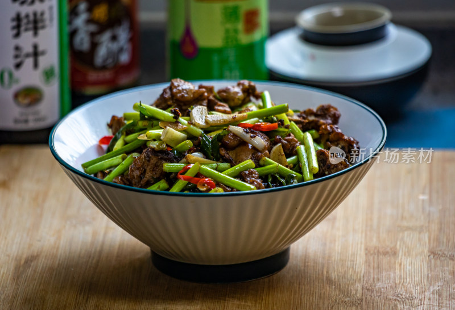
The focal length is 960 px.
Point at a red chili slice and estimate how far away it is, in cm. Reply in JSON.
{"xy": [260, 126], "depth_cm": 59.7}
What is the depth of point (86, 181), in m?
0.562
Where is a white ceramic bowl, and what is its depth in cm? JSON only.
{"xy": [213, 212], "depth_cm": 54.5}
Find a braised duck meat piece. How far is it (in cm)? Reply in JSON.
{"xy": [181, 96], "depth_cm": 62.9}
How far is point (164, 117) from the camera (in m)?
0.602
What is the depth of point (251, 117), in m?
0.608
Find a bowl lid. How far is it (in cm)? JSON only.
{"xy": [347, 58], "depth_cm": 88.8}
